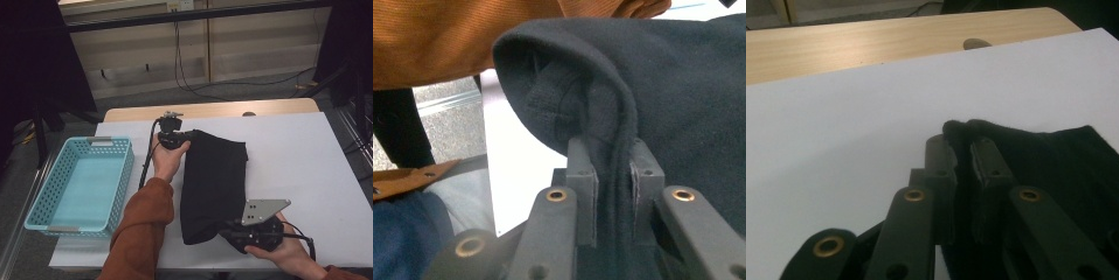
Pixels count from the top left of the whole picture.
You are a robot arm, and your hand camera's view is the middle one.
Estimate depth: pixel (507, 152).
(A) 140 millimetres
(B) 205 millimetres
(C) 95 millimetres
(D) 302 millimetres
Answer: (B) 205 millimetres
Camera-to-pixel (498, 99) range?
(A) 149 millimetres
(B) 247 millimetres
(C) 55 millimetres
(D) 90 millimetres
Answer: (B) 247 millimetres
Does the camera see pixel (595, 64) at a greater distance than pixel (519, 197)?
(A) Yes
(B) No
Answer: (B) No
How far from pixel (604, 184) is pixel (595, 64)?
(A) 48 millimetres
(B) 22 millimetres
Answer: (A) 48 millimetres
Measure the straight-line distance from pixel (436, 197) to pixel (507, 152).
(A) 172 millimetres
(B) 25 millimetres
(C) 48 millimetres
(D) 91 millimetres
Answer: (A) 172 millimetres
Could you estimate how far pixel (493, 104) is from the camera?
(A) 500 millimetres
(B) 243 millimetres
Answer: (B) 243 millimetres
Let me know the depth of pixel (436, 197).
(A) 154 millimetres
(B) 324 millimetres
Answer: (B) 324 millimetres
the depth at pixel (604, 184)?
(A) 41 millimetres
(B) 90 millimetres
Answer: (B) 90 millimetres
